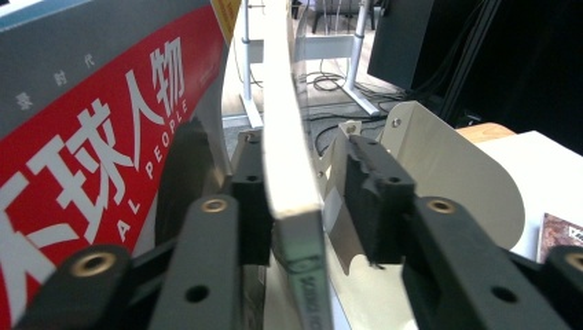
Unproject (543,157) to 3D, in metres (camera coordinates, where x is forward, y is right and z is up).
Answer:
(0.511, 0.437, 0.012)

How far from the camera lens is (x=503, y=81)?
4.655 feet

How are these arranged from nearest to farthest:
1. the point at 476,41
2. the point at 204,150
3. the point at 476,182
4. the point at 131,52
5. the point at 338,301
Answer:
the point at 131,52 < the point at 204,150 < the point at 476,182 < the point at 338,301 < the point at 476,41

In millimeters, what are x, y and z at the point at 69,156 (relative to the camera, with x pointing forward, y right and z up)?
(67, -50, 2)

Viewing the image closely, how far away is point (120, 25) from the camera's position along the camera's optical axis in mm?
85

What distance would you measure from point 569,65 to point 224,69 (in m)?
1.514

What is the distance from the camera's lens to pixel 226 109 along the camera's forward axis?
1.904 m

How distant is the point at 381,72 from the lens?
210.5cm

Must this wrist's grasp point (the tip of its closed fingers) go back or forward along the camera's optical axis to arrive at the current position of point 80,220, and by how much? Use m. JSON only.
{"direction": "back", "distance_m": 0.044}

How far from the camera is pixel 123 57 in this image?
3.48 inches

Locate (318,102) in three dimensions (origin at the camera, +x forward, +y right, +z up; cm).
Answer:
(206.5, 18.9, 43.0)

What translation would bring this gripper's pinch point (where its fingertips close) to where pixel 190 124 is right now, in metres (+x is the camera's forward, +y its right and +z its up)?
(0.040, -0.061, 0.028)

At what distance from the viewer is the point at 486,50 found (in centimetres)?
138.8

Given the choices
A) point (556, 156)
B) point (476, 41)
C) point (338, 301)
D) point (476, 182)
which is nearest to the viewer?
point (476, 182)

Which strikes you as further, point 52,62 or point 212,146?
point 212,146

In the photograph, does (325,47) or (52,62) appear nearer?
(52,62)

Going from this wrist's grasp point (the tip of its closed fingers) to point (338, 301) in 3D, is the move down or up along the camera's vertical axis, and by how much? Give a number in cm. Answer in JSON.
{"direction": "down", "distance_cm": 12.9}

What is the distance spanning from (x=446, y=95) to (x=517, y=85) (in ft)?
1.042

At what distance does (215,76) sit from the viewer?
7.50 inches

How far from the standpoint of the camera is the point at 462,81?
58.86 inches

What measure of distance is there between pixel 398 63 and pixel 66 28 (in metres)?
2.086

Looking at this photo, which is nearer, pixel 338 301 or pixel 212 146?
pixel 212 146

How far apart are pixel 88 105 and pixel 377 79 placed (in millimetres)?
2481

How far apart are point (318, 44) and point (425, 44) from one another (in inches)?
25.07

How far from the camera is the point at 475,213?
22.6 cm

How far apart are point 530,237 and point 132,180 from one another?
45.7 cm

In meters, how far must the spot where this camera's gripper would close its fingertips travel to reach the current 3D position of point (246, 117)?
1.769
